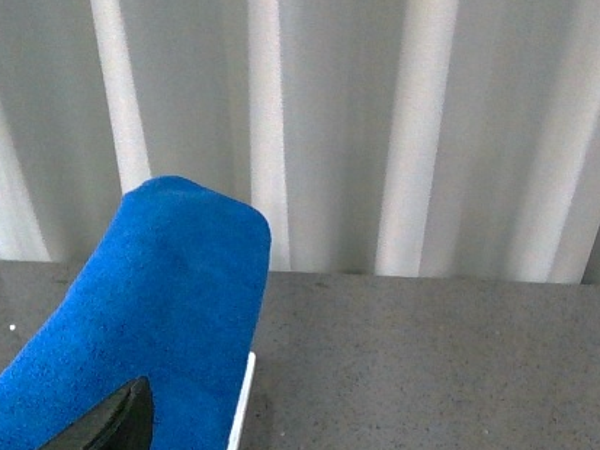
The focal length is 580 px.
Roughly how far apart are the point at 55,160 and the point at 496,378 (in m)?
0.513

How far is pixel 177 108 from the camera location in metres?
0.602

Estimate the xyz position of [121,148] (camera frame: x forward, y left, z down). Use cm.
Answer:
(61.6, 18.3, -7.7)

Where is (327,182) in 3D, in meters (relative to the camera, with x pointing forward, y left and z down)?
(0.632, -0.030, -0.045)

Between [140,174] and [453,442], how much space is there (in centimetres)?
40.7

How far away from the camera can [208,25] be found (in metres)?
0.585

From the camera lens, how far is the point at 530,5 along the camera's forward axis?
0.553m

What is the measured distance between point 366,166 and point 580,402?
31.9cm

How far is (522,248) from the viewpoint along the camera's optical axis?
66.9 cm

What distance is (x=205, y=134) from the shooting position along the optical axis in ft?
2.080

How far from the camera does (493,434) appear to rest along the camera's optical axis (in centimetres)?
45.3

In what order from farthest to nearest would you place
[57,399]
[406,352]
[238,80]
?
[238,80] > [406,352] > [57,399]

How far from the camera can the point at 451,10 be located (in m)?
0.530

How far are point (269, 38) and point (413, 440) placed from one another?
1.234ft

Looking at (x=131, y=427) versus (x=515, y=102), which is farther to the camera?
(x=515, y=102)

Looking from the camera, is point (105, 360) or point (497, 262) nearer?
point (105, 360)

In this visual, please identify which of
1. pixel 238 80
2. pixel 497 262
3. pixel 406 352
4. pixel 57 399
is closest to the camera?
pixel 57 399

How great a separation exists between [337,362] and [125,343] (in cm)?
27.9

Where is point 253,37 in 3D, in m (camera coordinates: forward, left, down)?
(0.561, 0.042, -0.174)

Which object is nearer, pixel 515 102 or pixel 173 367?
pixel 173 367

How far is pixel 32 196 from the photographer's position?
2.122ft

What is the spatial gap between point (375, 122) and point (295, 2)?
0.483 ft

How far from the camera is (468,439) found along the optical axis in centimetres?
44.8
